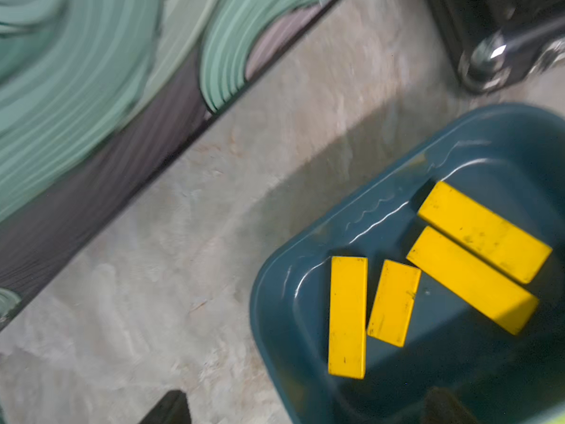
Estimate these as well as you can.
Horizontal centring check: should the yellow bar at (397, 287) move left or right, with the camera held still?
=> Left
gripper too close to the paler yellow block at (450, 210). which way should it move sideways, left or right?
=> Left
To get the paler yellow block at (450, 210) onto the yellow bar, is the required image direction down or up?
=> Down
